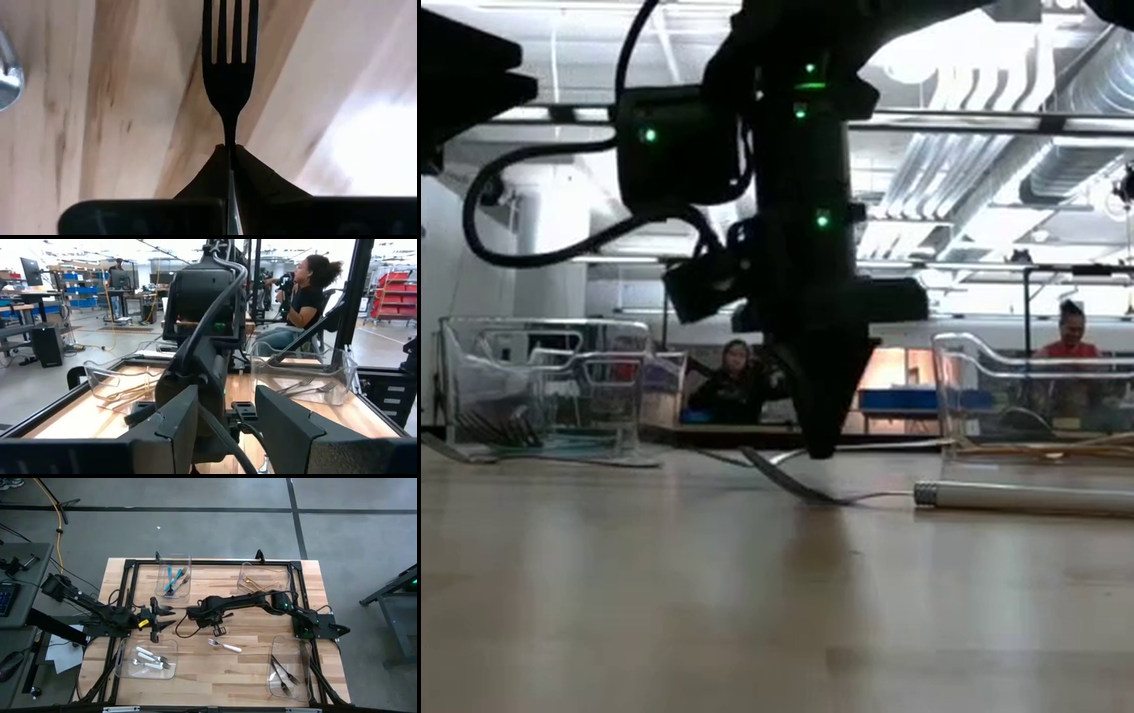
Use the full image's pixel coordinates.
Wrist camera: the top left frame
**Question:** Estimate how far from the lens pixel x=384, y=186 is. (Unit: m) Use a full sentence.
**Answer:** The range from the camera to pixel x=384, y=186 is 0.157 meters.

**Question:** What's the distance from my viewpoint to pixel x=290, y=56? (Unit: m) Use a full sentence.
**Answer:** In camera coordinates, pixel x=290, y=56 has a depth of 0.105 meters.

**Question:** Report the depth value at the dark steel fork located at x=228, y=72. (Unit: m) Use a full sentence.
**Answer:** The dark steel fork located at x=228, y=72 is at a depth of 0.094 meters.

